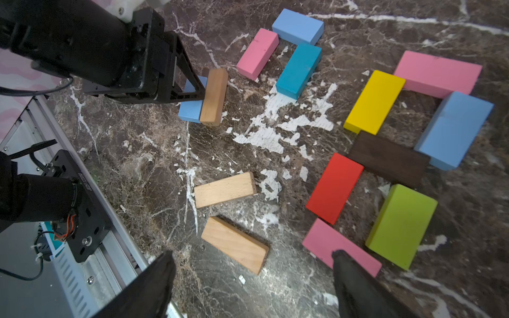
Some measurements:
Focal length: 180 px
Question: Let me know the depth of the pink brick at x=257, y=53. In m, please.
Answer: 0.236m

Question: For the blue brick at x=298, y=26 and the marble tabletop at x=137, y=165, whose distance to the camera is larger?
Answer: the marble tabletop

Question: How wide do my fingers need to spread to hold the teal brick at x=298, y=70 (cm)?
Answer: 3.3cm

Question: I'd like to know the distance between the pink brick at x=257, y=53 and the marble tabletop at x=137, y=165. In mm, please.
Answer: 236mm

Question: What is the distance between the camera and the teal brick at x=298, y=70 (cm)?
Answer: 21.3cm

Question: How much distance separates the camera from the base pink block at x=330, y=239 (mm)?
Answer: 165mm

